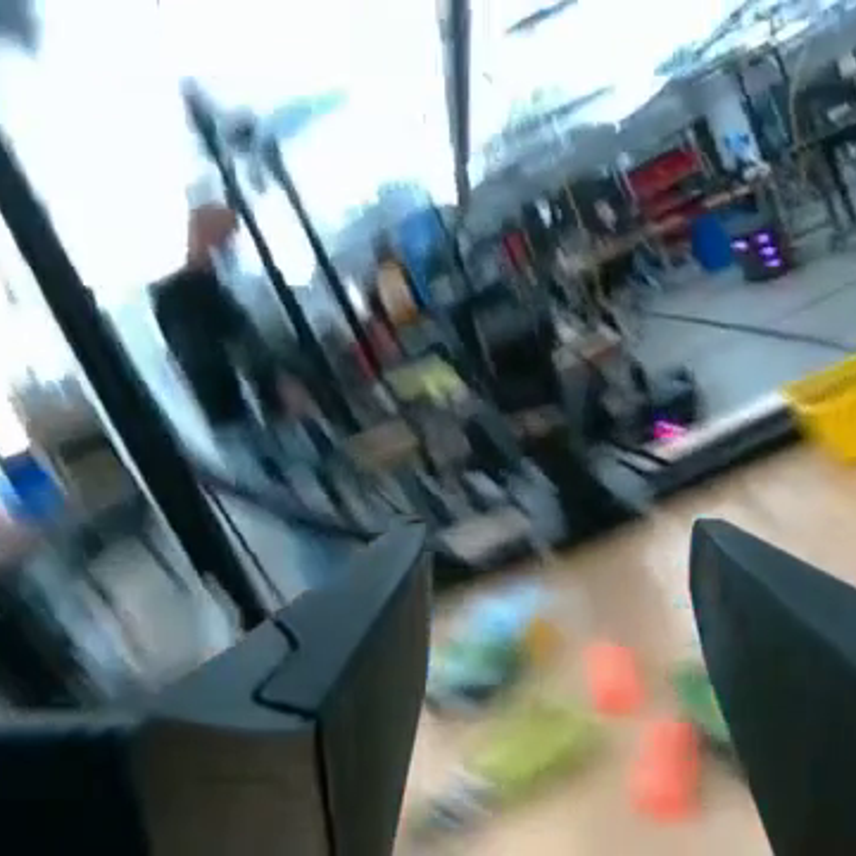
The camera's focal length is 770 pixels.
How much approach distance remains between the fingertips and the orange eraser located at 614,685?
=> 29.2cm
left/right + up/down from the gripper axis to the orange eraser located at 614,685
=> right by 6.1cm, down by 26.3cm
